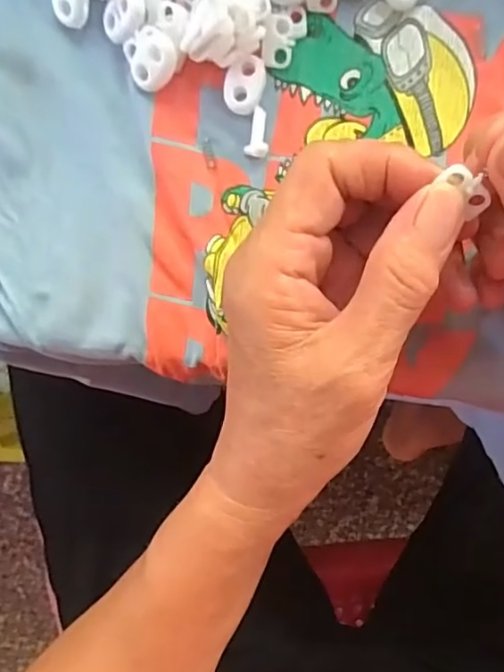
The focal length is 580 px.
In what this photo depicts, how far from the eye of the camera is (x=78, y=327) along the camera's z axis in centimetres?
26.6

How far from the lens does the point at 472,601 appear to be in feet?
1.189

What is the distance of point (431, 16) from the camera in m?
0.245

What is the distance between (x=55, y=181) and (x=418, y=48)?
159 mm

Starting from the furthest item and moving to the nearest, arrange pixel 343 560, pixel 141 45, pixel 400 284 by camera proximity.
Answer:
pixel 343 560 > pixel 141 45 > pixel 400 284

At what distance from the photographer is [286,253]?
0.607 ft

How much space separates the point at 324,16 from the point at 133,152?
9.5 centimetres

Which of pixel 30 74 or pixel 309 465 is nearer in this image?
pixel 309 465

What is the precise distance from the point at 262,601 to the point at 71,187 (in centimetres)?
31.9

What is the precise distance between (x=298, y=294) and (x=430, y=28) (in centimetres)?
13.7

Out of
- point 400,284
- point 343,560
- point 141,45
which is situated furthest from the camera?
point 343,560

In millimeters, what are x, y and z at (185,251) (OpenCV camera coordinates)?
(-26, -34, 257)

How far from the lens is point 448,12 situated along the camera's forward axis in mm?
245

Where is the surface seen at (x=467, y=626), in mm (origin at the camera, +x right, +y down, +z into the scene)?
(148, 200, 360)

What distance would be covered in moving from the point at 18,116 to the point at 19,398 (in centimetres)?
18.7

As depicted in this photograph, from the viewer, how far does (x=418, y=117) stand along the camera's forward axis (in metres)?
0.241

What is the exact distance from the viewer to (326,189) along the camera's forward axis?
0.608 ft

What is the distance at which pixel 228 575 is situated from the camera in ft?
0.737

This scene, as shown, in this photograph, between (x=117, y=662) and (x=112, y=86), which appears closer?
(x=117, y=662)

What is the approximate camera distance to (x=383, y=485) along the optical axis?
2.509 ft

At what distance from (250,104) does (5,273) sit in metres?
0.125

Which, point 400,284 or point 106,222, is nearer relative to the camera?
point 400,284

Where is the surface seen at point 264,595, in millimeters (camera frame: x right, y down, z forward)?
(10, 201, 425)
